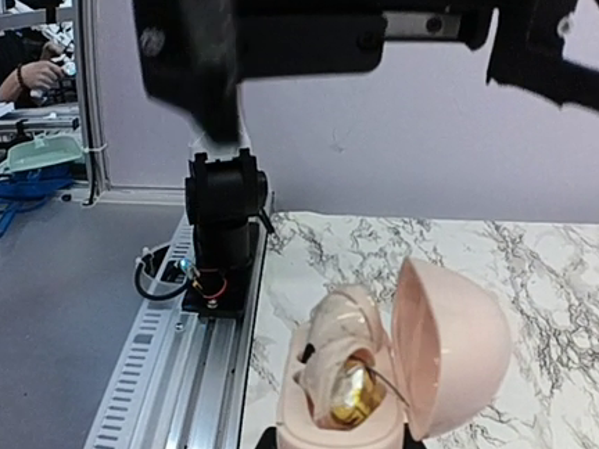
[request] What is the depth separation between the surface at (419, 301) and the surface at (311, 112), the farther of the two?
[reply] 63.3 cm.
[request] please estimate depth for the surface at (406, 83)
[reply] 68.8 cm.
[request] Next: the surface at (502, 171) or the surface at (216, 391), which is closer to the camera?
[reply] The surface at (216, 391).
[request] In this picture, how far from the camera is the surface at (340, 97)?
[reply] 69.9 cm.
[request] Camera distance of the surface at (20, 236)?
[reply] 62.3 cm.
[request] Estimate how far the surface at (311, 112) lies from the surface at (419, 301) in the physical scene.
[reply] 65.9 cm.
